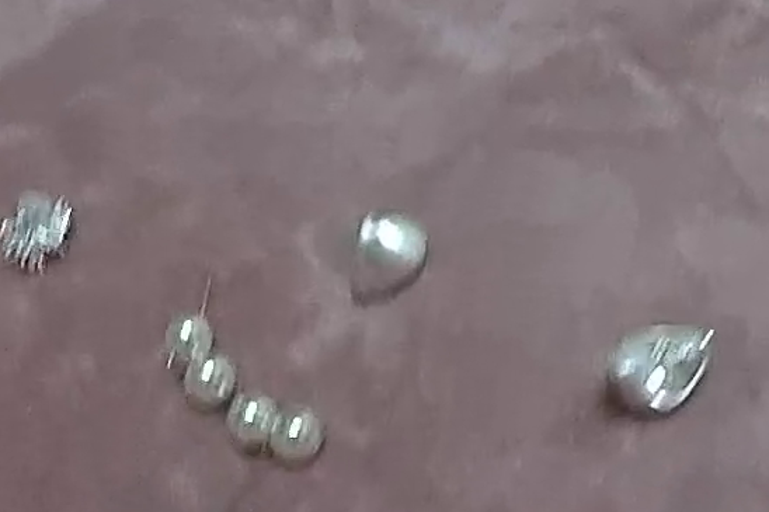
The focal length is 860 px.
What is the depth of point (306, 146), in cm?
24.4
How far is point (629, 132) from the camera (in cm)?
25.5
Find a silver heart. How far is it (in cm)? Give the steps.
Pixel: (656, 369)
Opposite edges: (606, 363), (703, 374)
Apparent size = √((703 - 606)² + (374 - 363)²) = 98 px
Real size ≈ 2.3 cm
Distance from the camera = focal length × real size / apparent size = 860 × 2.3 / 98 = 20.2 cm
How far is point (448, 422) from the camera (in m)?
0.193
